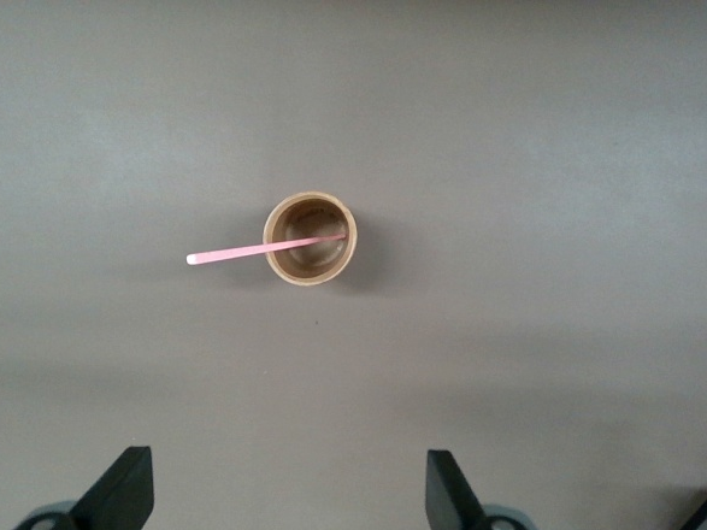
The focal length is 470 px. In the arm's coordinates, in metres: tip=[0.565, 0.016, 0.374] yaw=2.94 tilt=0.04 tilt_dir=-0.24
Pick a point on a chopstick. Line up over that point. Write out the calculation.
Chopstick: at (261, 249)
Where the gripper would land: (326, 304)
Error right in the picture ≈ -0.050 m
Error up in the picture ≈ 0.067 m
Picture right, in the arm's axes = (cos(yaw), sin(yaw)) = (cos(2.94), sin(2.94)) = (-0.980, 0.200)
Picture up, in the arm's axes = (-sin(yaw), cos(yaw)) = (-0.200, -0.980)
Move = error right * picture right + error up * picture up = -0.050 * (-0.980, 0.200) + 0.067 * (-0.200, -0.980) = (0.036, -0.076) m
Goal = tip + move = (0.565, 0.016) + (0.036, -0.076) = (0.601, -0.060) m
Distance to move = sqrt(0.036^2 + (-0.076)^2) = 0.084 m
Lined up already (within 0.02 m)? 0.084 >= 0.02, so no
